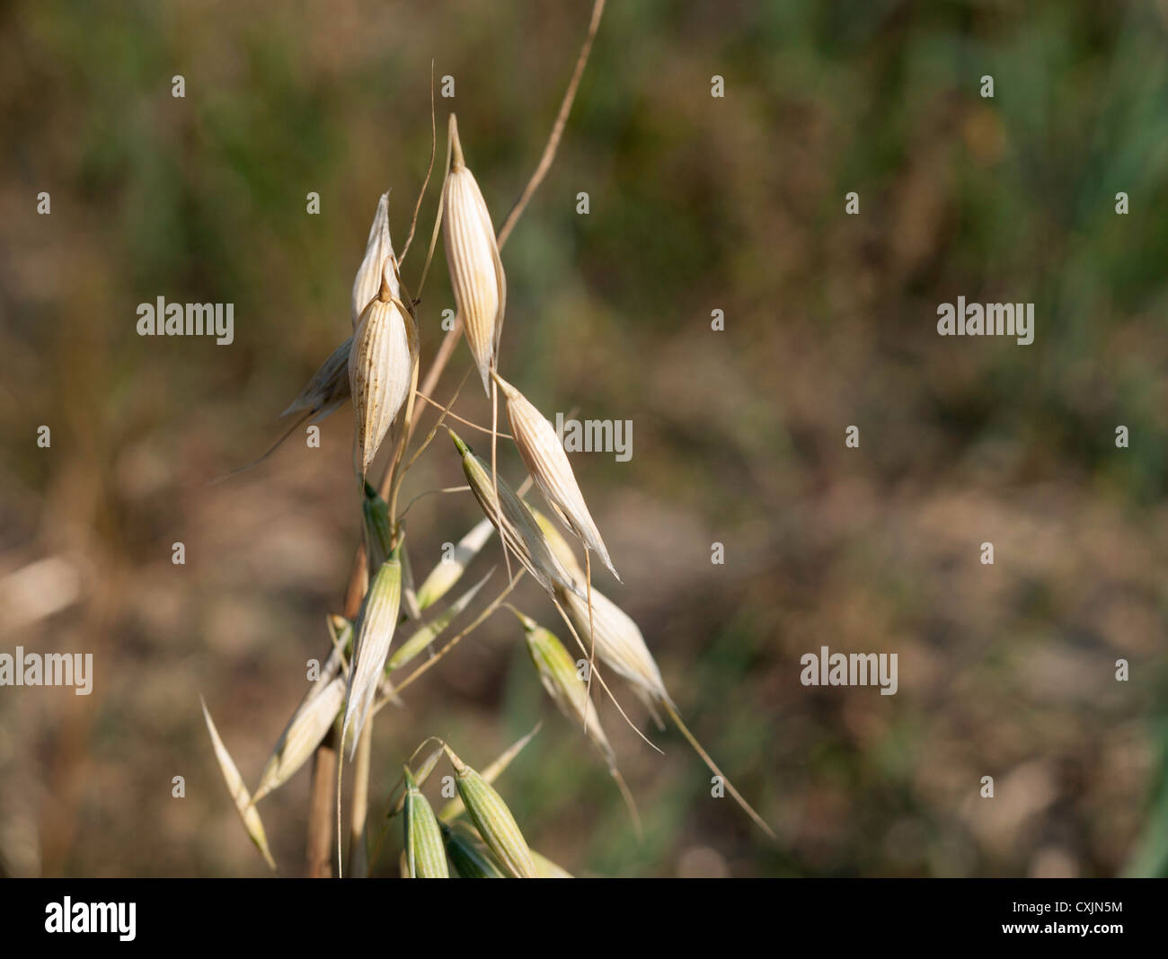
The camera depth at the green oat spikelet at (372, 644) is 94mm.
Measured from the camera, the oat spikelet at (627, 655) is 112mm away.
The estimated depth of the ripening oat seed at (473, 260) from the camera is 92mm.
The image puts the spot at pixel (386, 549) at a depth of 101mm.
